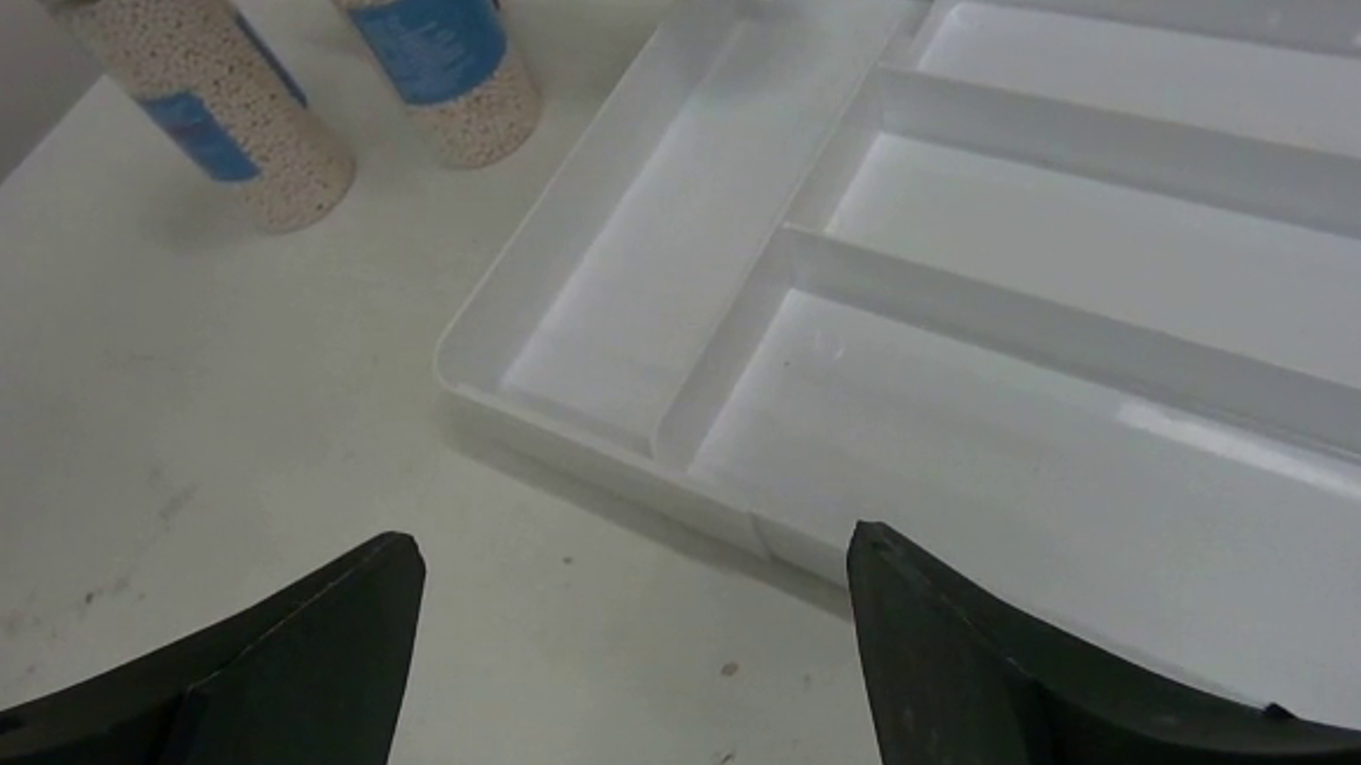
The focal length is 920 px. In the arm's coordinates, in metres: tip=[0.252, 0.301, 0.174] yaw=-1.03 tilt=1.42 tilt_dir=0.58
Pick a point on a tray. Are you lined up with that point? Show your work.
Tray: at (978, 235)
Where the gripper would land, going straight down: (790, 749)
Gap right in the picture ~ 0.087 m
Gap up in the picture ~ 0.174 m
Picture right, in the arm's axes = (cos(yaw), sin(yaw)) = (cos(-1.03), sin(-1.03)) = (0.515, -0.857)
Picture up, in the arm's axes = (-sin(yaw), cos(yaw)) = (0.857, 0.515)
Move = gap right * picture right + gap up * picture up = 0.087 * (0.515, -0.857) + 0.174 * (0.857, 0.515) = (0.194, 0.015) m
Goal = tip + move = (0.252, 0.301) + (0.194, 0.015) = (0.446, 0.316) m
Length of the move = sqrt(0.194**2 + 0.015**2) = 0.195 m
Lined up (within 0.02 m)? 0.195 >= 0.02, so no
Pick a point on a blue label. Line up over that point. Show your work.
Blue label: at (438, 45)
Where the gripper would land, going straight down: (790, 749)
Gap right in the picture ~ -0.108 m
Gap up in the picture ~ 0.269 m
Picture right, in the arm's axes = (cos(yaw), sin(yaw)) = (cos(-1.03), sin(-1.03)) = (0.515, -0.857)
Picture up, in the arm's axes = (-sin(yaw), cos(yaw)) = (0.857, 0.515)
Move = gap right * picture right + gap up * picture up = -0.108 * (0.515, -0.857) + 0.269 * (0.857, 0.515) = (0.175, 0.231) m
Goal = tip + move = (0.252, 0.301) + (0.175, 0.231) = (0.427, 0.532) m
Length of the move = sqrt(0.175**2 + 0.231**2) = 0.290 m
Lined up before the move (within 0.02 m)? 0.290 >= 0.02, so no
